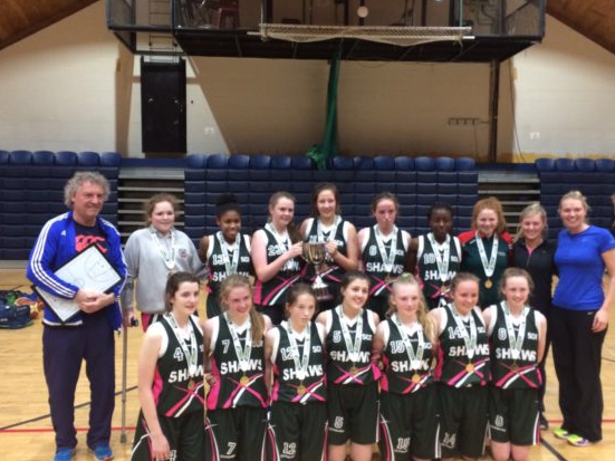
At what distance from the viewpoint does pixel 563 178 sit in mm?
12041

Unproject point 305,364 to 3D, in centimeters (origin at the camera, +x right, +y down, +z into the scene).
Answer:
(-1, 72, 318)

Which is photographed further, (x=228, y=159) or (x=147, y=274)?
(x=228, y=159)

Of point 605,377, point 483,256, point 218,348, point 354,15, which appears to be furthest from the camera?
point 354,15

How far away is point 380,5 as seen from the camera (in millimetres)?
11300

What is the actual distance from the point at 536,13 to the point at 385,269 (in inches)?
299

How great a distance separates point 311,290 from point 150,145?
9.57m

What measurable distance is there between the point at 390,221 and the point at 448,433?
138 centimetres

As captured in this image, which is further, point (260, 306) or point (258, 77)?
point (258, 77)

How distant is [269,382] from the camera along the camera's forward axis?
10.8ft

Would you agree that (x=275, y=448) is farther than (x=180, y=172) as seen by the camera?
No

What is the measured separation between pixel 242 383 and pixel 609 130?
12435 mm

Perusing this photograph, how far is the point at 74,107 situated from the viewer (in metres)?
12.2

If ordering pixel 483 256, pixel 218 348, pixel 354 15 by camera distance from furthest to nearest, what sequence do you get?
pixel 354 15 → pixel 483 256 → pixel 218 348

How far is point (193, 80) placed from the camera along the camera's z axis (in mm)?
12286

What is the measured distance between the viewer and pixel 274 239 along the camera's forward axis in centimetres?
390

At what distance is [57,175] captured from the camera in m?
11.4

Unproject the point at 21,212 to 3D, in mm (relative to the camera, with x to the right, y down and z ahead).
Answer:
(-5460, -340, 11357)

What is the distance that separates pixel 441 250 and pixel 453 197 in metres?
8.08

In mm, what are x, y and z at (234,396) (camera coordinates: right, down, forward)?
(-382, 875, 3108)

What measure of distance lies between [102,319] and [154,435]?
0.80 metres

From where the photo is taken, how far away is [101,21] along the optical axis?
12065mm

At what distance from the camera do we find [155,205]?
12.0 ft
